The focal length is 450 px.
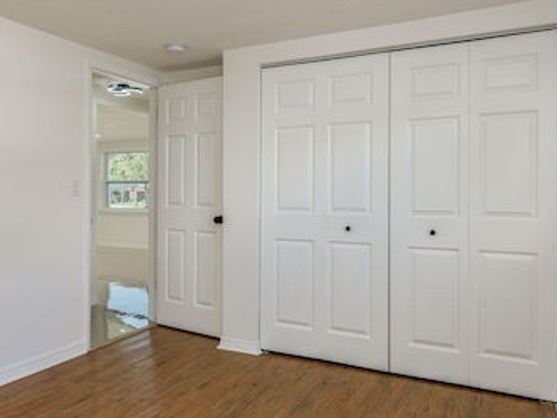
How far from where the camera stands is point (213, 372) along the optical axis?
3.12m

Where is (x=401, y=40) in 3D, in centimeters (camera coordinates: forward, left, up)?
(297, -81, 113)

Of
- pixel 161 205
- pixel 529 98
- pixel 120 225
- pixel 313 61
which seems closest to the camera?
pixel 529 98

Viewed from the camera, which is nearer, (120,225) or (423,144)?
(423,144)

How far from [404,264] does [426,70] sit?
1296mm

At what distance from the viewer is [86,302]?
135 inches

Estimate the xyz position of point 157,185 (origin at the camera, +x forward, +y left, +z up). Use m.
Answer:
(4.12, 1.14, 0.22)

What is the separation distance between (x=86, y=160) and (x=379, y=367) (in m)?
2.65

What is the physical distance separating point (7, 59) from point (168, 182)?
1625 mm

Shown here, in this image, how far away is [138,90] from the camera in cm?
476

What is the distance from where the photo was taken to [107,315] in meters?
4.45

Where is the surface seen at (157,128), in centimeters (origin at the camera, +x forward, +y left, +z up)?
(410, 115, 76)

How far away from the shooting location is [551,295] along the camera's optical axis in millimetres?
2711

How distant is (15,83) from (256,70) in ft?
5.57

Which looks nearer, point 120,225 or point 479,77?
point 479,77

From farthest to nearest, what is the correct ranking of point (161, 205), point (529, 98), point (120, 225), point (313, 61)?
point (120, 225) → point (161, 205) → point (313, 61) → point (529, 98)

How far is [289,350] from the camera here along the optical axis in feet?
11.4

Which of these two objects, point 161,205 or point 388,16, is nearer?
point 388,16

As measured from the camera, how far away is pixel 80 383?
114 inches

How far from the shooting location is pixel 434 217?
2989 mm

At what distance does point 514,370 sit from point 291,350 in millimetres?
1478

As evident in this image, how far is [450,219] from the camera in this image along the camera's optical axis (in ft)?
9.65

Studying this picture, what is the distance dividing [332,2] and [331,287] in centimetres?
194
